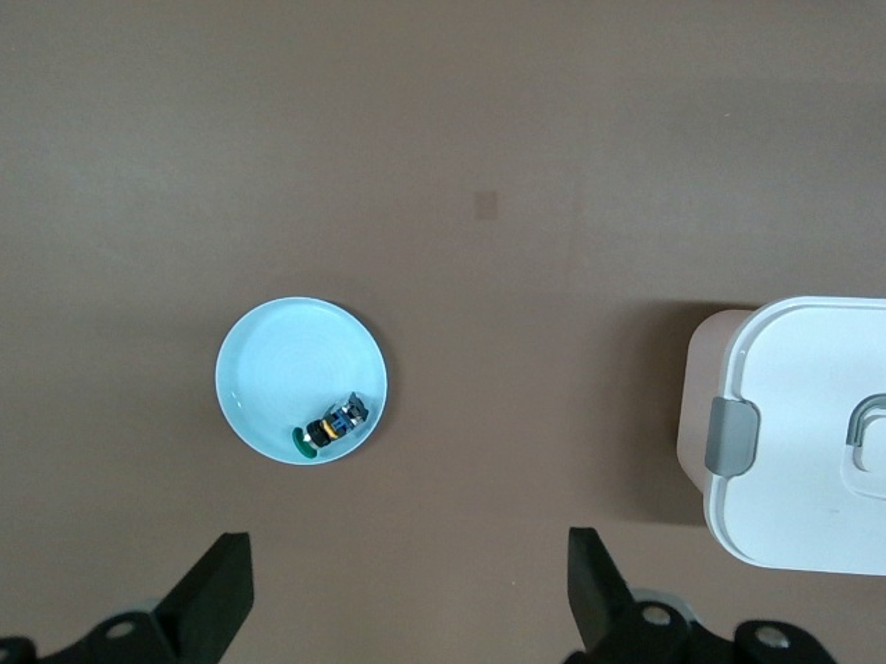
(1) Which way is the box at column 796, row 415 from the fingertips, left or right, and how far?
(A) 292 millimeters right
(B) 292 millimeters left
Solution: (A)
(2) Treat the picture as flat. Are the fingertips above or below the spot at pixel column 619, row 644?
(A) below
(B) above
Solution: (B)
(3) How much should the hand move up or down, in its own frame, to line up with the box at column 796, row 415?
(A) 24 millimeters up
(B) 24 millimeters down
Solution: (B)
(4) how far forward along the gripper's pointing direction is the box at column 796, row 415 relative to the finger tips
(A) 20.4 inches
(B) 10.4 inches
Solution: (B)
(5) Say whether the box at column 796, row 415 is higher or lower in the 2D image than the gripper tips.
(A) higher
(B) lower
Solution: (A)
